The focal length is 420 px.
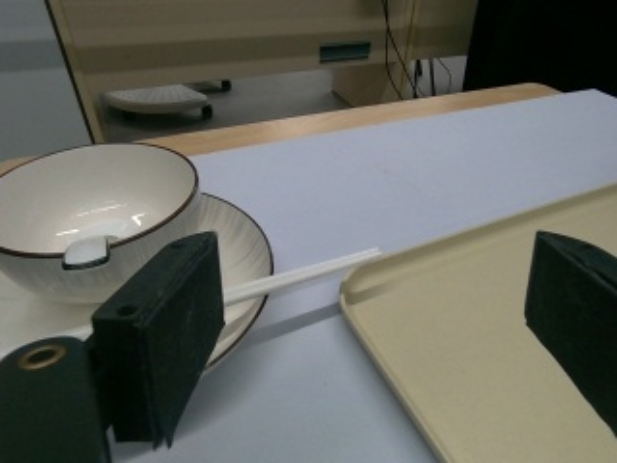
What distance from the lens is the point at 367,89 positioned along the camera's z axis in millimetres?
1883

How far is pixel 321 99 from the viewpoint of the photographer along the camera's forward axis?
2079mm

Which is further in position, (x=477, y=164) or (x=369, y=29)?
(x=369, y=29)

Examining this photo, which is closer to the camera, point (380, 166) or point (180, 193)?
point (180, 193)

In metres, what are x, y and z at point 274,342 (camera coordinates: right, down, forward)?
(-0.020, 0.066, 0.250)

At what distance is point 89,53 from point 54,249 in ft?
3.833

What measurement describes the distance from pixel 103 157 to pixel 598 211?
0.406 meters

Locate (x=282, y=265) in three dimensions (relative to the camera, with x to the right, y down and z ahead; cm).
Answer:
(-1.8, 2.4, 30.2)

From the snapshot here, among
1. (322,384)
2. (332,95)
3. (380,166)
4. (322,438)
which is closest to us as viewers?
(322,438)

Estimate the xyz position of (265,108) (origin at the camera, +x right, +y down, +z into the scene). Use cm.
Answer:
(-19.7, -56.7, 195.1)

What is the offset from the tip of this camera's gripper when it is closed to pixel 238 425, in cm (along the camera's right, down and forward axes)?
(-5.0, 8.9, 9.8)

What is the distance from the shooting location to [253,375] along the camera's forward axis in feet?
0.764

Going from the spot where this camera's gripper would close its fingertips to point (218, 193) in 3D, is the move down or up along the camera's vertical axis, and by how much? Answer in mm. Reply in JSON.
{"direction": "up", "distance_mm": 40}

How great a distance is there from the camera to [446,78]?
1763 mm

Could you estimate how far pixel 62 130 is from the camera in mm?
1258

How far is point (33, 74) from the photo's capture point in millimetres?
1150

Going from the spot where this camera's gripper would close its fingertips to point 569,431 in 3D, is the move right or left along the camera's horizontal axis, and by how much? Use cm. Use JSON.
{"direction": "right", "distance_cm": 11.8}

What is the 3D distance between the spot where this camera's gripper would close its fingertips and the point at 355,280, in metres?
0.170

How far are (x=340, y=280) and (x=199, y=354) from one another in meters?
0.210

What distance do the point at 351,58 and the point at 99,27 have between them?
824 millimetres

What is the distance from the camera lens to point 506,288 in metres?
0.285

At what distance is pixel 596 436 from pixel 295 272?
179 millimetres

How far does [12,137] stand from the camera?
1.206 m

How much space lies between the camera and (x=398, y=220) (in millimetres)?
346

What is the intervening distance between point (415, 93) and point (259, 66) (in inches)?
26.69

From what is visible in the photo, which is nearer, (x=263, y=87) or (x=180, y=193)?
(x=180, y=193)

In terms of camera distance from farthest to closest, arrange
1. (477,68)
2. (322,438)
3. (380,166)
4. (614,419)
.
(477,68), (380,166), (322,438), (614,419)
